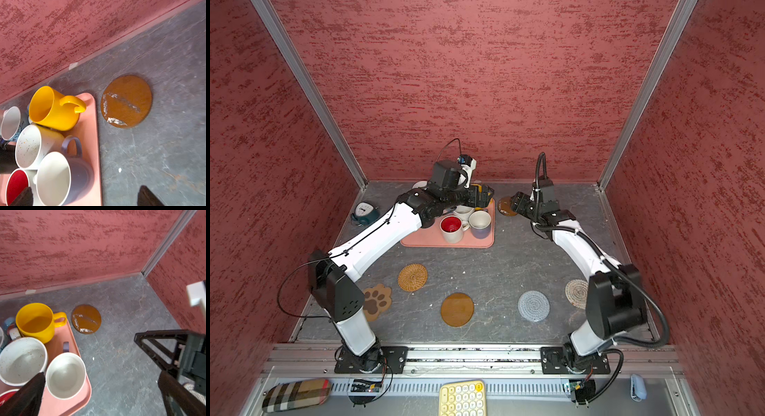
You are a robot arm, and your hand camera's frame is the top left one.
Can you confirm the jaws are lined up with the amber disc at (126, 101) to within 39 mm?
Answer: nope
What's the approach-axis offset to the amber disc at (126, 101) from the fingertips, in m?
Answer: Something like 0.217 m.
